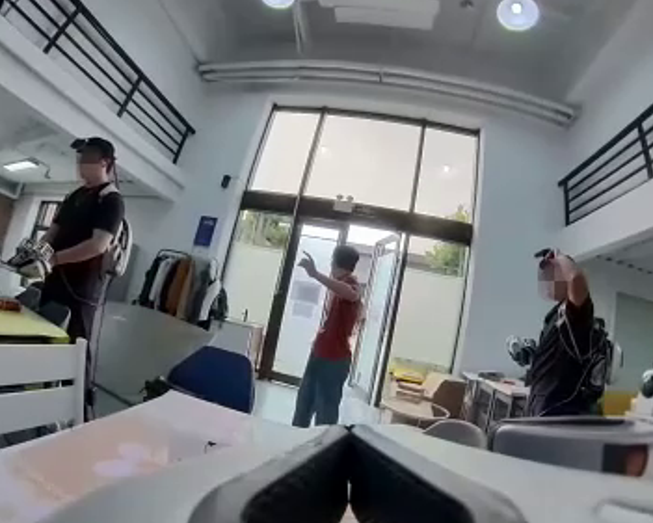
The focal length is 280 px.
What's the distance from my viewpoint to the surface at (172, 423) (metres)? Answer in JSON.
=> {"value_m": 0.607}
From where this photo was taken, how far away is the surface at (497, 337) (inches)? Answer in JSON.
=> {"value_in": 127.1}
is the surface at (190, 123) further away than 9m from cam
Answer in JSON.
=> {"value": false}
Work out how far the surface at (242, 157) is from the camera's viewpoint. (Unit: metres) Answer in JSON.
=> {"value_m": 4.380}
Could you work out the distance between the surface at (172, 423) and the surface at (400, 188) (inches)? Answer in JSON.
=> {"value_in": 163.3}
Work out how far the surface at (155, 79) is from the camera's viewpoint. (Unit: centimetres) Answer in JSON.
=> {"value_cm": 363.1}
